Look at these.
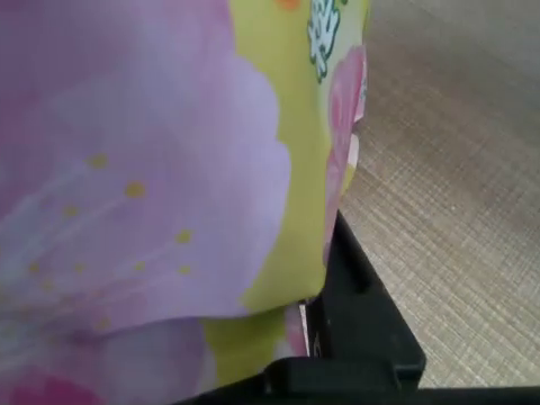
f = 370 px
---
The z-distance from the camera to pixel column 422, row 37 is 7.8 inches.
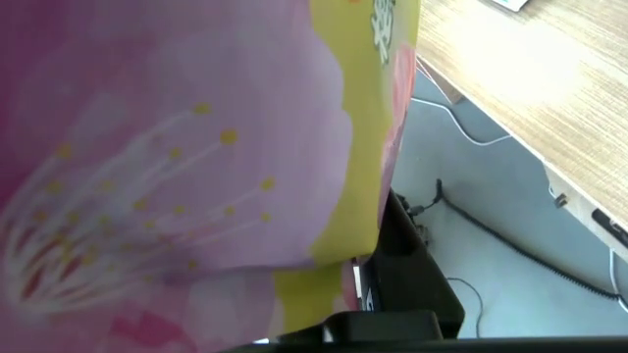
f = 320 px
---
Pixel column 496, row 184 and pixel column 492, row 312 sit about 16.5 inches from each other.
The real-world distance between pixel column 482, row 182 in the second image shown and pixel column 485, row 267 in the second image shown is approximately 11.4 inches.
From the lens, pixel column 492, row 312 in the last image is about 40.0 inches away.
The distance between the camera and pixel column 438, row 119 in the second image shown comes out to 49.8 inches.
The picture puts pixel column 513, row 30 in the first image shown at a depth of 8.2 inches.
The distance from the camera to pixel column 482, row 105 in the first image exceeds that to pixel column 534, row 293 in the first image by 1.5 inches.
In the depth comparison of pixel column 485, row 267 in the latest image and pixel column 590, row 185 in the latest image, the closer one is pixel column 590, row 185 in the latest image.
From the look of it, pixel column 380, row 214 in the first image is 6.0 inches from the camera.
